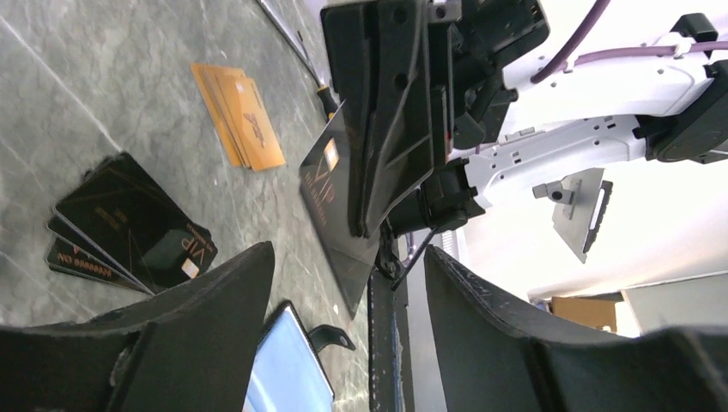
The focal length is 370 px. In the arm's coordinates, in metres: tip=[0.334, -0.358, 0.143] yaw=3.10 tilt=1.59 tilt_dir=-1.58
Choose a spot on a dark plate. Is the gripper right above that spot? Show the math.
Dark plate: pixel (335, 206)
Spot straight below the gripper: (331, 257)
Offset right in the picture ≈ -0.007 m
Offset up in the picture ≈ 0.021 m
Picture right, in the arm's axes = (cos(yaw), sin(yaw)) = (cos(3.10), sin(3.10)) = (-0.999, 0.042)
Picture up, in the arm's axes = (-sin(yaw), cos(yaw)) = (-0.042, -0.999)
Move = offset right · picture right + offset up · picture up = -0.007 · (-0.999, 0.042) + 0.021 · (-0.042, -0.999) = (0.006, -0.021) m
Target = tip + move = (0.334, -0.358) + (0.006, -0.021) = (0.340, -0.379) m
Distance to move = √(0.006² + (-0.021)²) = 0.022 m
Lined up (within 0.02 m)? 0.022 ≥ 0.02, so no
